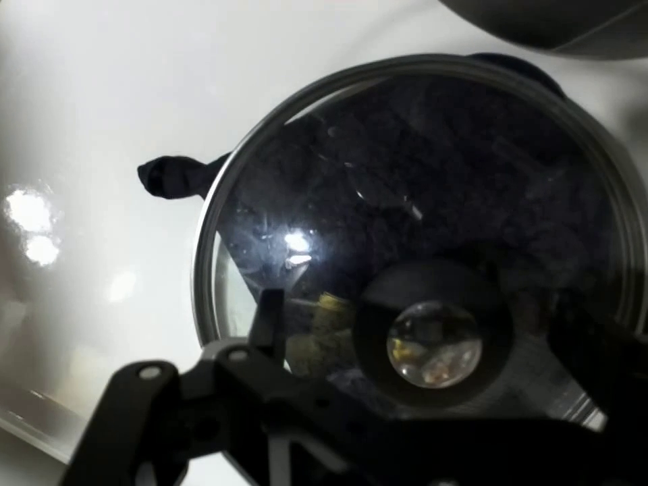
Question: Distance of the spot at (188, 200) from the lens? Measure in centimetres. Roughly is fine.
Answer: 22

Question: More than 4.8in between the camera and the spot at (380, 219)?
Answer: yes

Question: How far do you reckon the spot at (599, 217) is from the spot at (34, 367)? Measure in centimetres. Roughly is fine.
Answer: 26

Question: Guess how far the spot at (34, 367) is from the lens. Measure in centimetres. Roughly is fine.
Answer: 23

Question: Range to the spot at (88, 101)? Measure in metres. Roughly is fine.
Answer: 0.22

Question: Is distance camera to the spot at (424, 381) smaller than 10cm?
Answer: no

